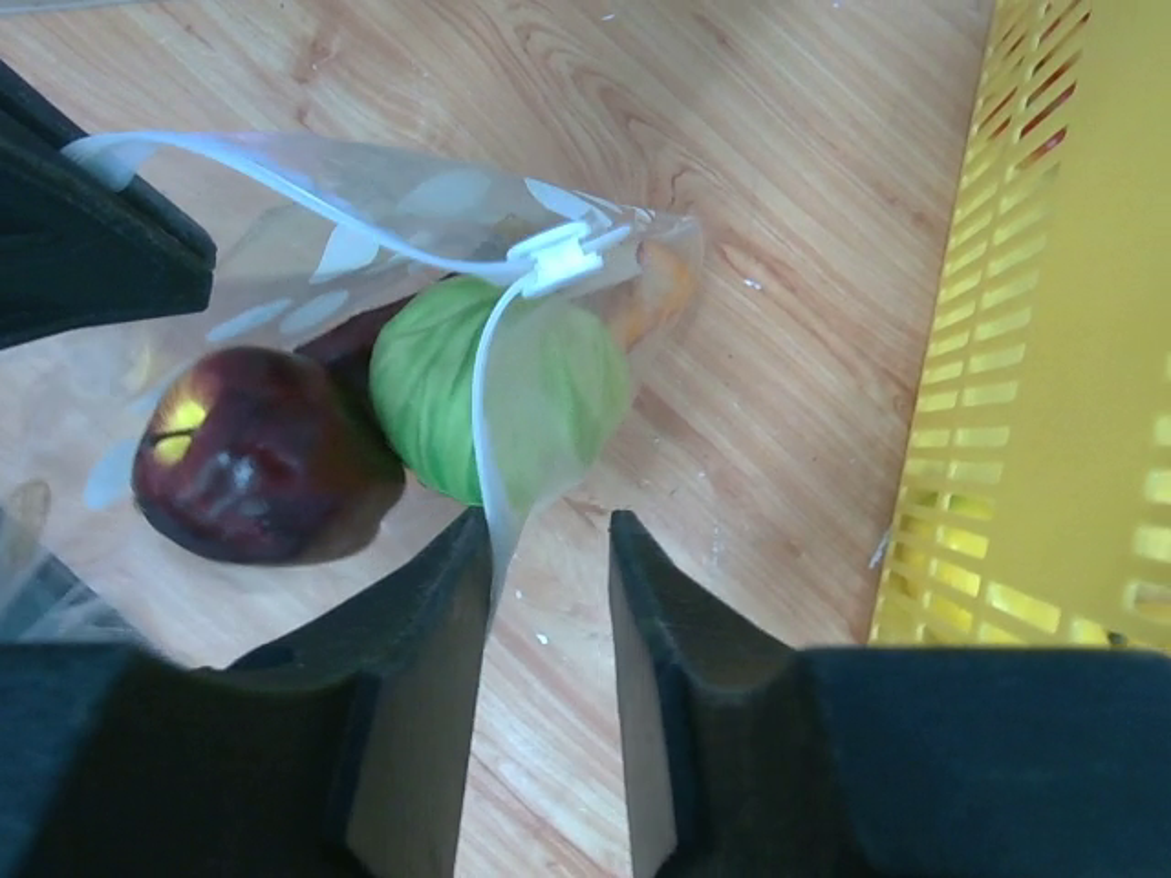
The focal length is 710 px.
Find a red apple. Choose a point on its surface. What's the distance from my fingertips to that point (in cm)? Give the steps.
Where the fingertips would meet: at (549, 528), depth ≈ 14.9 cm
Red apple: at (262, 467), depth ≈ 21.6 cm
Ahead = object depth − fingertip depth = 21.6 − 14.9 = 6.7 cm
Right of the fingertips ≈ -9.1 cm
Down from the fingertips ≈ -0.9 cm
Total distance = √(ahead² + right² + down²) = √(6.7² + (-9.1)² + (-0.9)²) = 11.3 cm
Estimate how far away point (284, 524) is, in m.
0.218
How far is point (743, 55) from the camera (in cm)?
38.5
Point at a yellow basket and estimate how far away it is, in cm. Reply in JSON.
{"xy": [1031, 538], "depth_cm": 24.1}
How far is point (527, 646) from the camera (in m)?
0.369
